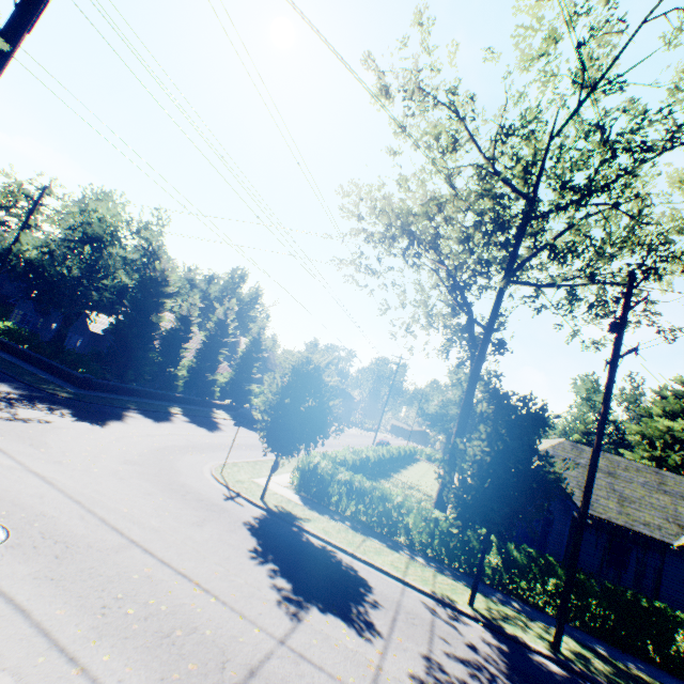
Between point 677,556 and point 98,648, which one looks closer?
point 98,648

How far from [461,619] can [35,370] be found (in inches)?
1081

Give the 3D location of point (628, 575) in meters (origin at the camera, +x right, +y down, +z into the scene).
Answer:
(16.27, 13.24, 19.39)

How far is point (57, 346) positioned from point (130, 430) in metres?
12.6

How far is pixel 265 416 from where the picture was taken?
1432 cm

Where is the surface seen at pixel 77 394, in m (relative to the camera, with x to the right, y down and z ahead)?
(-15.35, 3.07, 19.84)

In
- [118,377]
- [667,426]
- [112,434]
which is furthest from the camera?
[667,426]

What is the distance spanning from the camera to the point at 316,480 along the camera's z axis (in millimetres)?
15641

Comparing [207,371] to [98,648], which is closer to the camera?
[98,648]

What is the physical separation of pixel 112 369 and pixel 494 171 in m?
27.6

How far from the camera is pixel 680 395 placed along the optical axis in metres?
48.8

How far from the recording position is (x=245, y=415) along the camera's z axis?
32.5 m

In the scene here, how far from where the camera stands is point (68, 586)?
6070mm

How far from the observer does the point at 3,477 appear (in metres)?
8.77

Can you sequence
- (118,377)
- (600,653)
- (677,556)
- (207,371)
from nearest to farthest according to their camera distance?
(600,653) < (677,556) < (118,377) < (207,371)

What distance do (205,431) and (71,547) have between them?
1611cm

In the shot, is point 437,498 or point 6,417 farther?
point 437,498

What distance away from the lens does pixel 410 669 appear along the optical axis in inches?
277

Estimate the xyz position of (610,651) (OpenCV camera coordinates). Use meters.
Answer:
(8.63, 9.93, 10.98)

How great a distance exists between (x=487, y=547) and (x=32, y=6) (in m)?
15.3

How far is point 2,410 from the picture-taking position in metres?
13.4

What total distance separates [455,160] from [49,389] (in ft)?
82.5

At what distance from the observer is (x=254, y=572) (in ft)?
28.0
